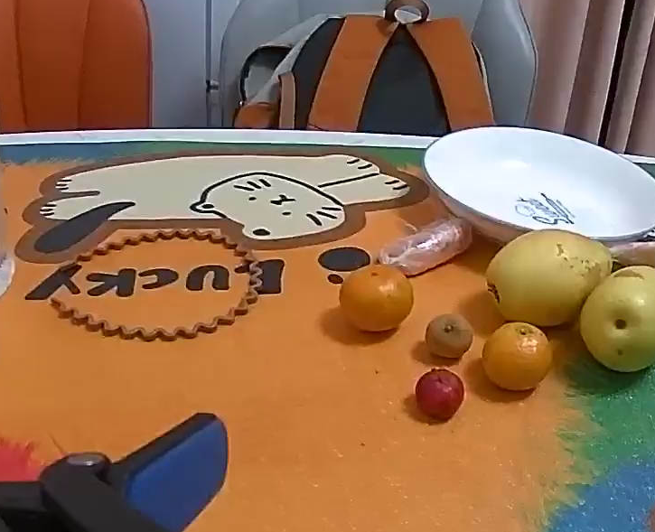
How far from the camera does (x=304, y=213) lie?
535 mm

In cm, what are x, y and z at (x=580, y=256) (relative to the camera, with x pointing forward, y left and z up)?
(39.1, -15.4, 0.5)

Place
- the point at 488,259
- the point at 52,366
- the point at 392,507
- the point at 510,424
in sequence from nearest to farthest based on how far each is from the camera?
the point at 392,507 → the point at 510,424 → the point at 52,366 → the point at 488,259

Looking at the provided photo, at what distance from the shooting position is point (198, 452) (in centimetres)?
12.3

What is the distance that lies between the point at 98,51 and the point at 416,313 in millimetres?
875

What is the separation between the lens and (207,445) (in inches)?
5.00

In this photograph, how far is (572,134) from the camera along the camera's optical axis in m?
1.774

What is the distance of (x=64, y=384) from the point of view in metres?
0.365

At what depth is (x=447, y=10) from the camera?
38.18 inches

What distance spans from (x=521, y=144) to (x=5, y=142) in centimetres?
52.8

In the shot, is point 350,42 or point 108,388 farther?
point 350,42

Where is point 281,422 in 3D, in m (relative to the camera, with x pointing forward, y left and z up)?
(0.347, 0.026, -0.081)

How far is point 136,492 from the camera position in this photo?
0.331 ft

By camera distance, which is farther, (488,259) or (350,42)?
(350,42)

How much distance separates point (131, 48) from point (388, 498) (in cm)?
96.4

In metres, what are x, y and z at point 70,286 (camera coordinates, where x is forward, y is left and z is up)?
(0.442, 0.179, -0.014)

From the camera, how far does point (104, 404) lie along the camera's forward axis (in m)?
0.353

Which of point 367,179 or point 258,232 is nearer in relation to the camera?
point 258,232

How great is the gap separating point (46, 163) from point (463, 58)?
1.897 feet

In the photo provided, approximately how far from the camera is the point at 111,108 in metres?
1.100

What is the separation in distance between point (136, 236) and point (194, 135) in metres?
0.197

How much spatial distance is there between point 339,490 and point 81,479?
23.8cm

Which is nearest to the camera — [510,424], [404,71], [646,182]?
[510,424]
